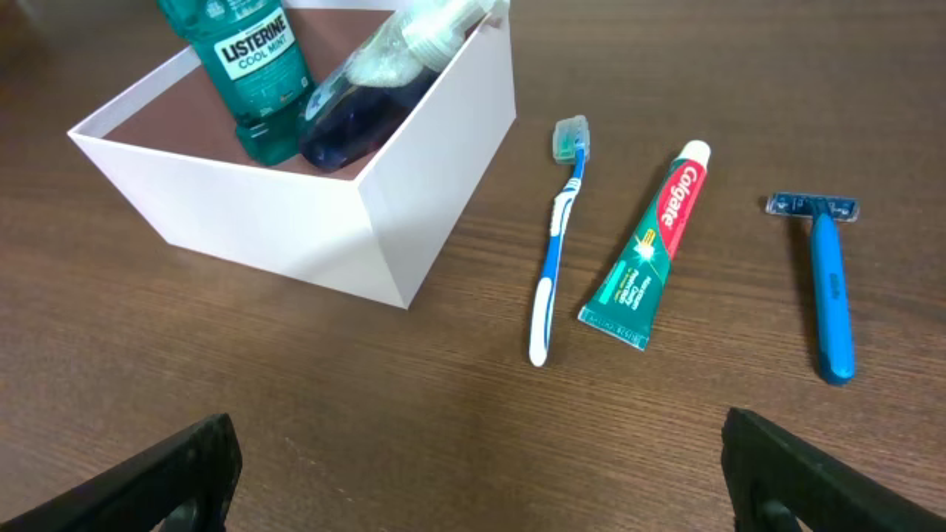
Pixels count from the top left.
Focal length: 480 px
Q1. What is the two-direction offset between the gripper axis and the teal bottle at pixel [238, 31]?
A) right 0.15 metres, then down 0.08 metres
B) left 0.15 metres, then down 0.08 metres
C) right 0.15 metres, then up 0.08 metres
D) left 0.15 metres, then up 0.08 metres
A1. D

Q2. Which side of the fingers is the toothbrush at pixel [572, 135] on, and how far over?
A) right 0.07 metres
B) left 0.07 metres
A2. A

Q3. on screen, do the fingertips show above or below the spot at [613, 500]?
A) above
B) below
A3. A

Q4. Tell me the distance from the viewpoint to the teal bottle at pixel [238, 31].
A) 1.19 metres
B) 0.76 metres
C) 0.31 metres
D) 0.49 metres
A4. C

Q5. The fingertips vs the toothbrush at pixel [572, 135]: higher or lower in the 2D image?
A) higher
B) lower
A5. B

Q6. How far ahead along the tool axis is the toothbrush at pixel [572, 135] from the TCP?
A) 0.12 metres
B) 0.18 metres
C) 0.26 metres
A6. C

